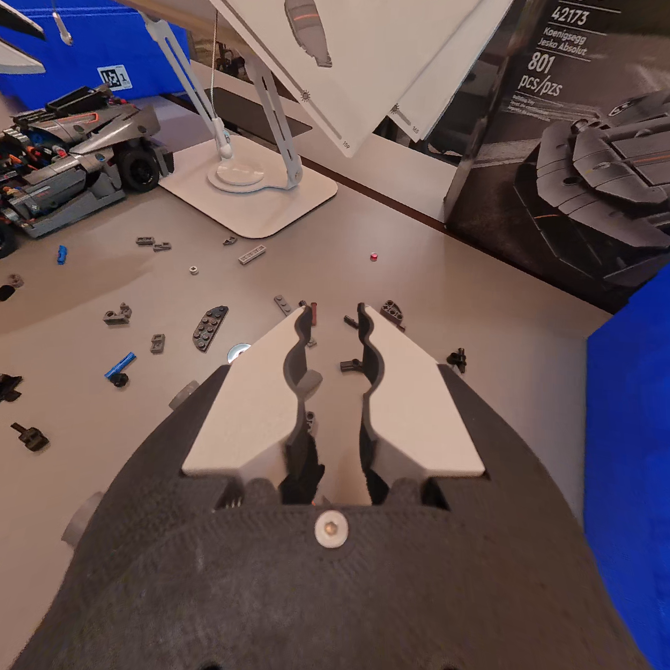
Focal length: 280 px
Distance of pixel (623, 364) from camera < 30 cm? Yes
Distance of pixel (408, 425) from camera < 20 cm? Yes
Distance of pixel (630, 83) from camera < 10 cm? No
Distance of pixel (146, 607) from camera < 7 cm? Yes
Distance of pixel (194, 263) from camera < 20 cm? No
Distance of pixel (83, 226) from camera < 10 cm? No
